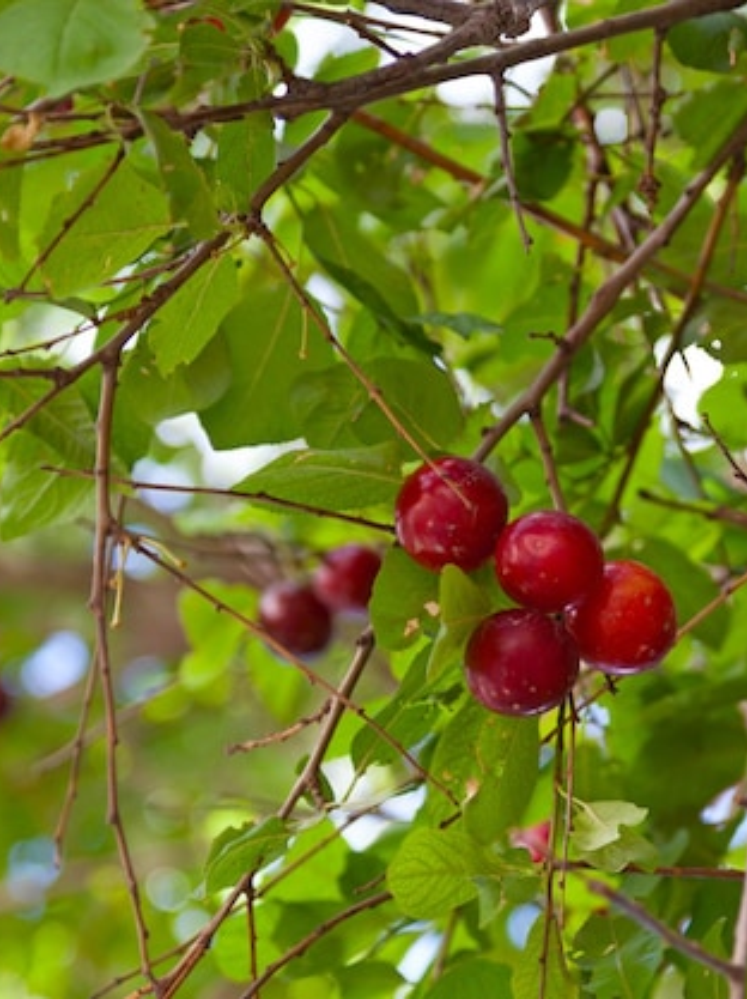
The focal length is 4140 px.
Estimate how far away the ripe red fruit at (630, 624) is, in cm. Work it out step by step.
Opposite edges: (623, 559), (623, 676)
True size ≈ 2.5 cm
Size in pixels = 676 - 559 = 117 px
Distance from the camera = focal length · true size / size in pixels = 4140 · 2.5 / 117 = 88.5 cm
